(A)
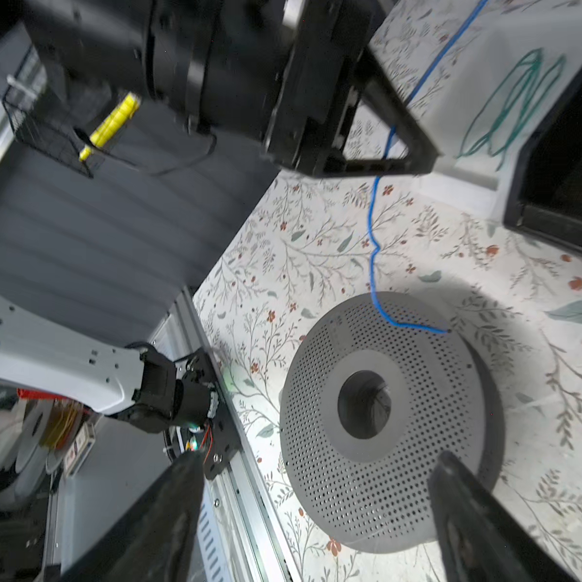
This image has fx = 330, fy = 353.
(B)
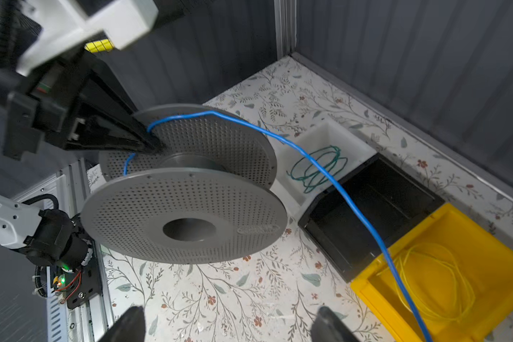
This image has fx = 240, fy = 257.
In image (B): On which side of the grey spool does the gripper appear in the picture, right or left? Right.
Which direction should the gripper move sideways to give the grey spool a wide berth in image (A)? Left.
